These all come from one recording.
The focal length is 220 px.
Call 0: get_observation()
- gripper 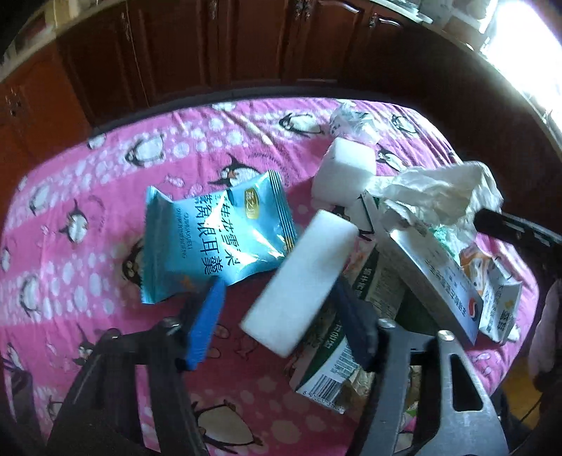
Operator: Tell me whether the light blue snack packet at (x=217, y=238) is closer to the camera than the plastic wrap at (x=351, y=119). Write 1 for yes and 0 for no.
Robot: 1
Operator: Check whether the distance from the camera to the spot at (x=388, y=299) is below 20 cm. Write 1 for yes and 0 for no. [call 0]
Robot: 1
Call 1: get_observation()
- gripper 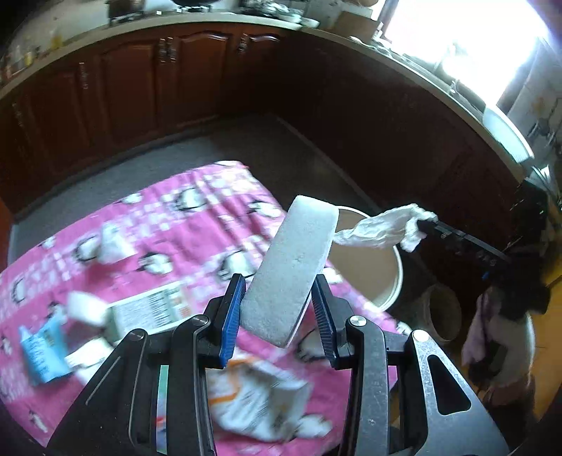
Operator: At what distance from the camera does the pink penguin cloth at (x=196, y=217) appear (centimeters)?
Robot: 31.3
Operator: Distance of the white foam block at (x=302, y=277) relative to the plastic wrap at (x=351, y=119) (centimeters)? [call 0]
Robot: 20.0
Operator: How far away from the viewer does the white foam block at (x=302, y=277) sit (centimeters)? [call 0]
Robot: 11.3
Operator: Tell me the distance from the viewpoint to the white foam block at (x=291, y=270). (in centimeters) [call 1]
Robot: 11.7
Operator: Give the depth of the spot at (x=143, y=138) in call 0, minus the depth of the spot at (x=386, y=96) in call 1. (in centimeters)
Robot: -60.8
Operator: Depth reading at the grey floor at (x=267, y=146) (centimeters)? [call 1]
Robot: 134.1
